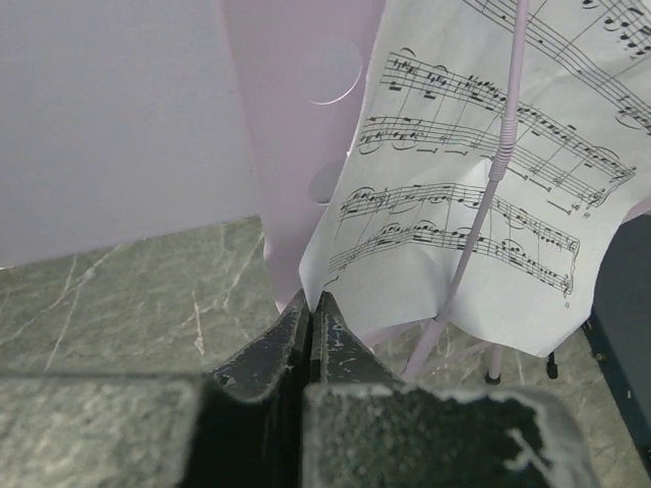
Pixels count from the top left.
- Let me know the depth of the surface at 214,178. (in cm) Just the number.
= 67.2
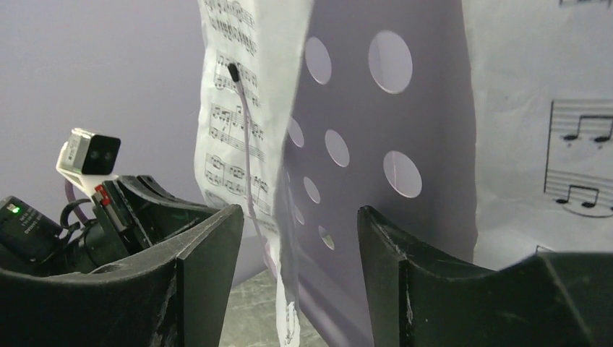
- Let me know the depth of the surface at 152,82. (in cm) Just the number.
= 59.8
